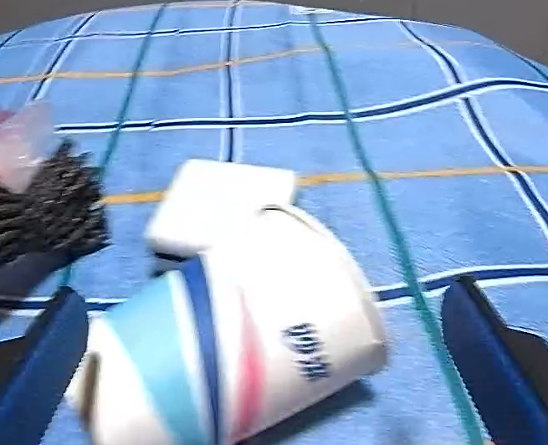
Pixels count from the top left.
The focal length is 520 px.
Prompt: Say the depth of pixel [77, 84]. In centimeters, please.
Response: Roughly 38.1 cm

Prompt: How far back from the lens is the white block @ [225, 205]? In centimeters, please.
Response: Roughly 22.2 cm

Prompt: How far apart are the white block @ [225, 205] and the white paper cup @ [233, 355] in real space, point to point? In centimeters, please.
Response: Roughly 9.8 cm

